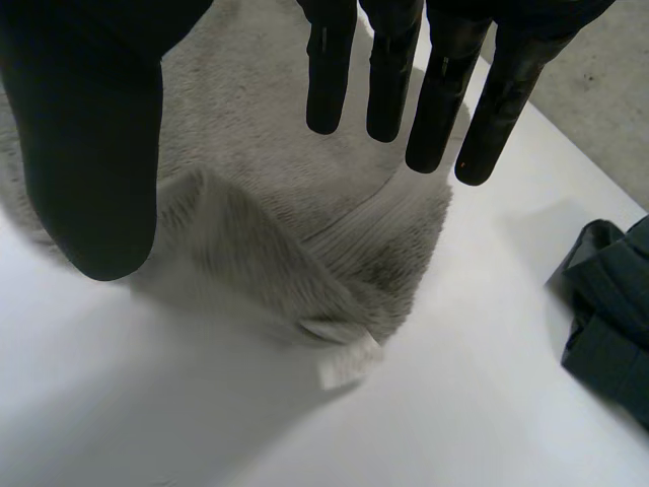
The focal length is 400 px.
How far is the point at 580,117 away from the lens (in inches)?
24.22

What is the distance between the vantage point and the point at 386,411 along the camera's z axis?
7.46 inches

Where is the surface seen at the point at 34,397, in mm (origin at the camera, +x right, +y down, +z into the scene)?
(-102, 56, 141)

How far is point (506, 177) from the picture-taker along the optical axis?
16.27 inches

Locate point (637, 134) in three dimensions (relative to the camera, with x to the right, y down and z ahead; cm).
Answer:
(45.9, -15.4, 57.5)

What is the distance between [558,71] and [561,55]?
23mm

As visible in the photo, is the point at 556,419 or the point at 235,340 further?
the point at 556,419

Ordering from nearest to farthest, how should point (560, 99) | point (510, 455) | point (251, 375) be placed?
point (251, 375) < point (510, 455) < point (560, 99)

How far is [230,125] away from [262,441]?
7.61 inches

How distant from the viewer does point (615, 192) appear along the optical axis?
1.893ft

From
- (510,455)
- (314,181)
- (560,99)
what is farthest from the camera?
(560,99)

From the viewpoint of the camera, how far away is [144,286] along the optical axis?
177 millimetres

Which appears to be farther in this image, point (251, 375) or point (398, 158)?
point (398, 158)

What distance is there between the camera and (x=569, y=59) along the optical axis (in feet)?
1.98

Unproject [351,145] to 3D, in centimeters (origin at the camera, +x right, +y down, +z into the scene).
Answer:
(2.4, -7.3, 31.0)

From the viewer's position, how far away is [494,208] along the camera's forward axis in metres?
0.36

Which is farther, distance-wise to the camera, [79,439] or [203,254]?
[203,254]

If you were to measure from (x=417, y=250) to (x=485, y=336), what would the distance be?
0.07 metres

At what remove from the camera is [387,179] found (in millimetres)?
305

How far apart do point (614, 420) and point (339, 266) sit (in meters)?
0.21

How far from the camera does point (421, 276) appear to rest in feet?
0.84

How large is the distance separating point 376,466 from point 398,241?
0.14 m

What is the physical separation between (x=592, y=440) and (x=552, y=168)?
0.36 m
